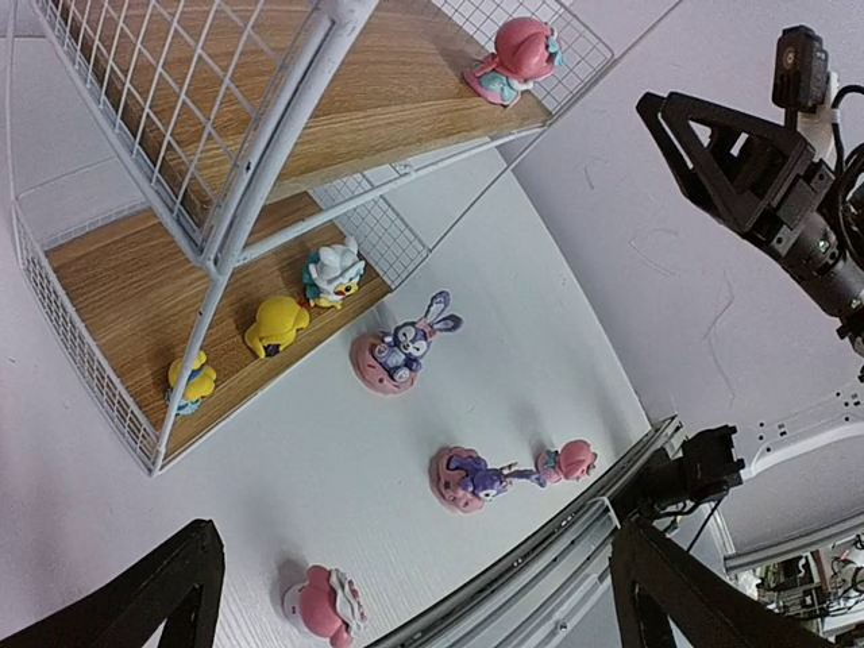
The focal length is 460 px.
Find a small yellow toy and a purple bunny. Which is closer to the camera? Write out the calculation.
Small yellow toy: pixel (280, 316), depth: about 32.0 cm
Purple bunny: pixel (400, 351), depth: about 41.7 cm
Depths: 32.0 < 41.7
Closer: small yellow toy
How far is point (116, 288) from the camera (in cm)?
30.1
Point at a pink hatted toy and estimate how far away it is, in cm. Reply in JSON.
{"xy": [527, 57], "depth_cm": 21.5}
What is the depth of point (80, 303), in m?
0.277
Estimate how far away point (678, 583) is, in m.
0.063
